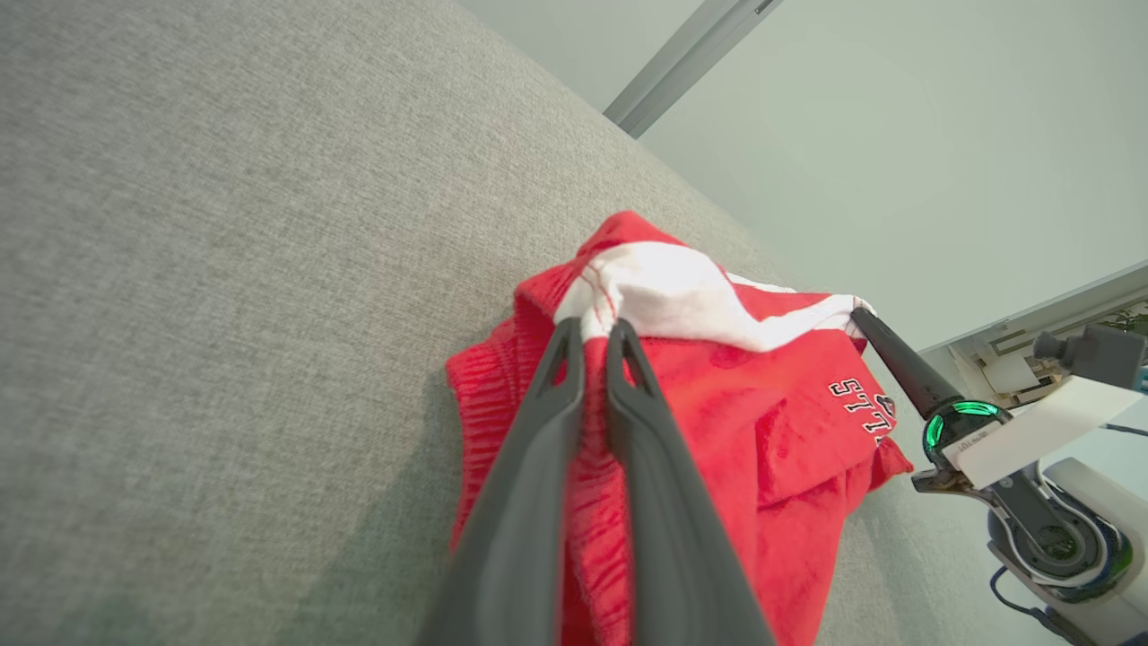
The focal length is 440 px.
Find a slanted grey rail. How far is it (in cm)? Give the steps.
Position in the image: (690, 54)
Opposite edges: (672, 35), (707, 72)
Size in pixels = √((707 - 672)² + (72 - 35)²) = 51 px
Physical size ≈ 6.8 cm
Depth = focal length × physical size / size in pixels = 440 × 6.8 / 51 = 58.7 cm
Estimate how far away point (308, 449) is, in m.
0.101
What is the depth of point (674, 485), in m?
0.063
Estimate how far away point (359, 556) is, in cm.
9.9
